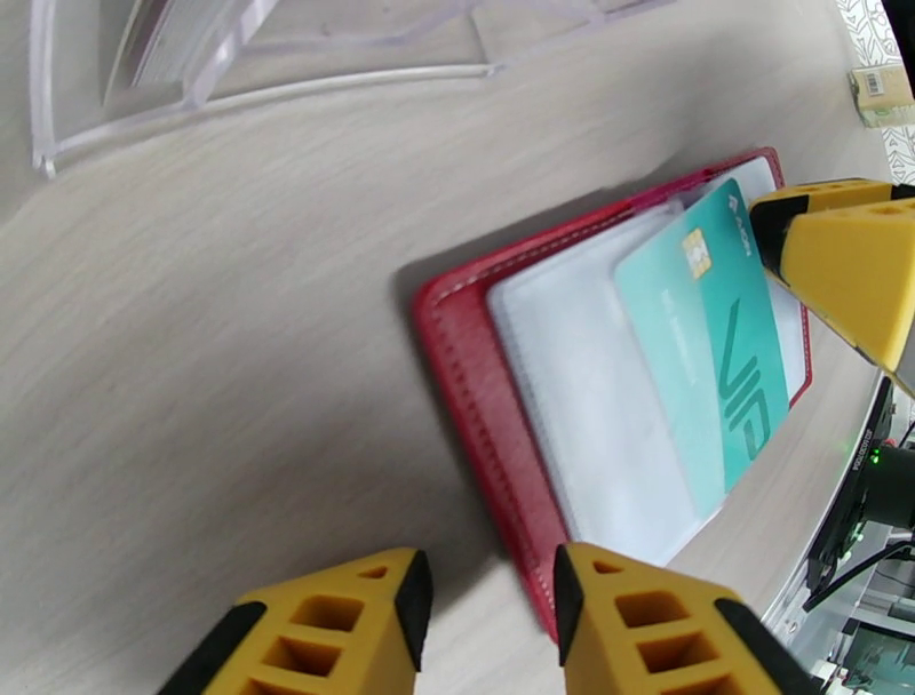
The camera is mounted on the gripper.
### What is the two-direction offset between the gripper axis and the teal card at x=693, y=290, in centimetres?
right by 5.3 cm and up by 4.5 cm

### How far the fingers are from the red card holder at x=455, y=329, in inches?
2.0 in

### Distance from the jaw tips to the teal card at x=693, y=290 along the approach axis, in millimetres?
46 mm

